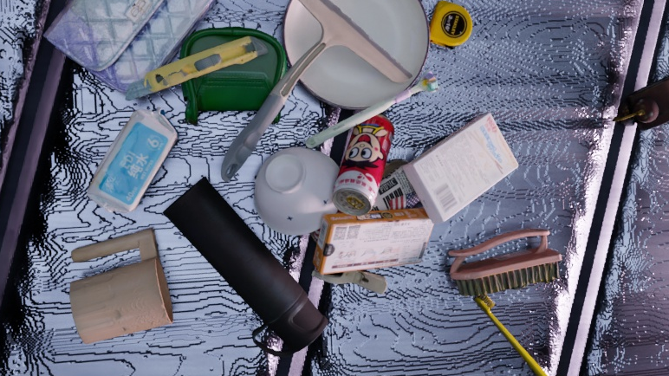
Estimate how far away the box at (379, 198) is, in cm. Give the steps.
Opposite edges: (333, 197), (418, 197)
Physical size across the view: about 10.9 cm
Apparent size = 418 - 333 = 85 px
Focal length: about 800 px
Depth = focal length * physical size / apparent size = 800 * 10.9 / 85 = 102.6 cm
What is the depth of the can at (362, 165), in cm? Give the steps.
Opposite edges: (378, 115), (349, 214)
Physical size across the view: about 13.0 cm
Apparent size = sqrt((378 - 349)^2 + (214 - 115)^2) = 103 px
Depth = focal length * physical size / apparent size = 800 * 13.0 / 103 = 101.0 cm
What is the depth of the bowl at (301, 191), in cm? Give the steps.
Opposite edges: (296, 146), (296, 235)
Physical size across the view: about 11.0 cm
Apparent size = 235 - 146 = 89 px
Depth = focal length * physical size / apparent size = 800 * 11.0 / 89 = 98.9 cm
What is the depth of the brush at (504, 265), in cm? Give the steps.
Opposite edges: (450, 277), (560, 254)
Physical size across the view: about 15.1 cm
Apparent size = sqrt((560 - 450)^2 + (277 - 254)^2) = 112 px
Depth = focal length * physical size / apparent size = 800 * 15.1 / 112 = 107.9 cm
